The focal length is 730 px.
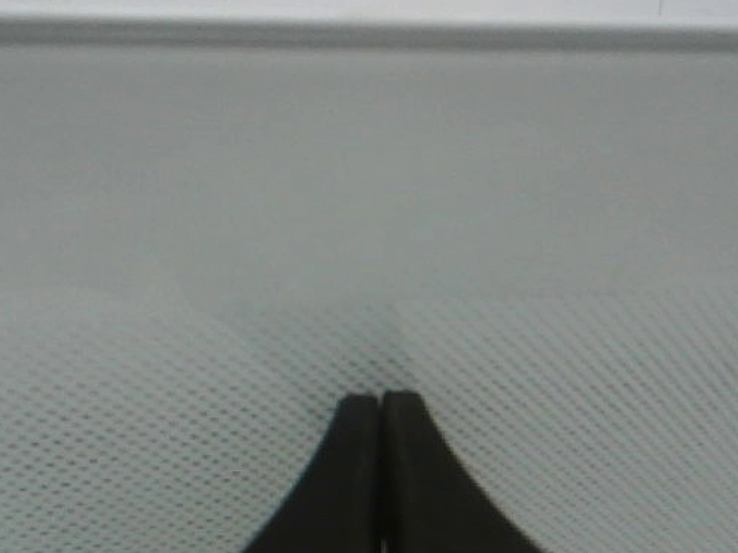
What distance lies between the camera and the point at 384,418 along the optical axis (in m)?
0.107

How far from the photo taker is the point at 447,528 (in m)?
0.079

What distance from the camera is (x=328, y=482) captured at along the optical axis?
0.090 meters

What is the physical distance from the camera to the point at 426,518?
8.2cm

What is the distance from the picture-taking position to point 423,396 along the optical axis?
13.9 cm

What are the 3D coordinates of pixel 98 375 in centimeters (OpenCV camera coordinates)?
(-4.7, 1.7, 13.0)

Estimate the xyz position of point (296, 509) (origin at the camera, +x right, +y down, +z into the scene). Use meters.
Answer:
(-0.008, 0.027, 0.085)

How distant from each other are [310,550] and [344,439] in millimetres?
25

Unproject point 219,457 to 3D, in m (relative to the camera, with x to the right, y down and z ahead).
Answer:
(-0.028, 0.034, 0.138)

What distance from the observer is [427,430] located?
102mm

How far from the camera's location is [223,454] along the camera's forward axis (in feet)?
0.452

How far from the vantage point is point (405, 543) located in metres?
0.078

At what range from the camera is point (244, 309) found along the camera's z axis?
0.427ft
